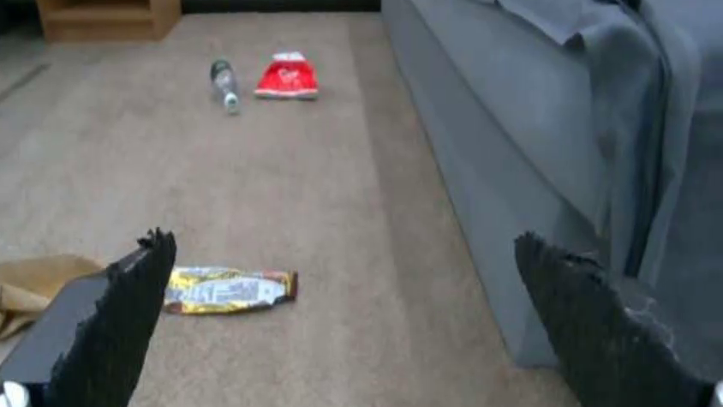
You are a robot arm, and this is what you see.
shallower of the brown paper bag seen at [19, 287] and the bottle seen at [222, 74]: the brown paper bag
the red packet seen at [290, 77] size along longest axis: 143mm
camera depth of the red packet seen at [290, 77]: 1052mm
